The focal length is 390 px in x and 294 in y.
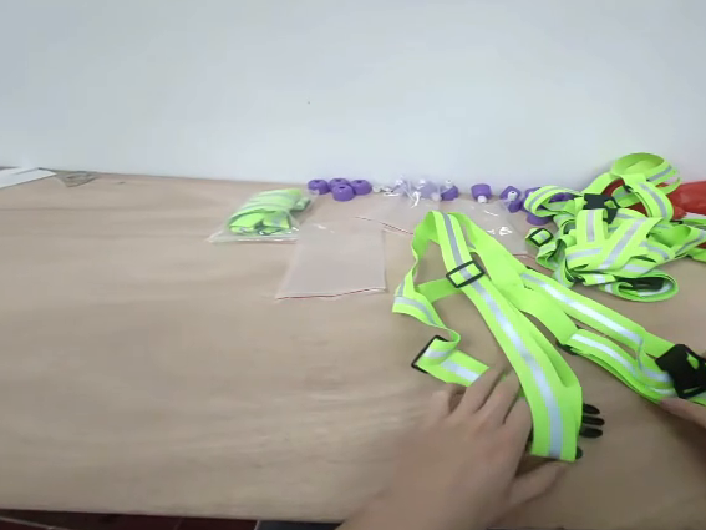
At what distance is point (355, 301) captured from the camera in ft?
1.65

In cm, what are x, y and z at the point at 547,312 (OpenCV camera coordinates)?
(22.8, 7.8, 42.8)

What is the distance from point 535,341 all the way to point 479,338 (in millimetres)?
63

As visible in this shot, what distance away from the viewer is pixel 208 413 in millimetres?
428

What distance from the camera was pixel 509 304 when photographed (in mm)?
442

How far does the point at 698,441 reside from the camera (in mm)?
320

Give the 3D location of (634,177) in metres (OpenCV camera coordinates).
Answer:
(0.445, -0.178, 0.504)

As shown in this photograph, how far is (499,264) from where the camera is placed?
49.4cm

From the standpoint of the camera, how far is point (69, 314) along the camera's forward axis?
1.799ft

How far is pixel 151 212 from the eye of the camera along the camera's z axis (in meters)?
0.73

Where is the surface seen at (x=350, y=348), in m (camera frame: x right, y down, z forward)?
(0.005, 0.113, 0.447)

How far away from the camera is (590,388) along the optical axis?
368mm

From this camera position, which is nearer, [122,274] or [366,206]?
[122,274]

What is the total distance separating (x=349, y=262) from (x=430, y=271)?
11.4 cm

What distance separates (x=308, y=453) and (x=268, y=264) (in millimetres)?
295

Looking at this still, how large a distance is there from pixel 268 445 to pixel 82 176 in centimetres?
78.1

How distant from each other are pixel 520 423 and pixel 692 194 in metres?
0.61

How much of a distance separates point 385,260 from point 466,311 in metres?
0.15

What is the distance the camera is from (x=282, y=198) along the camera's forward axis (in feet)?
2.29
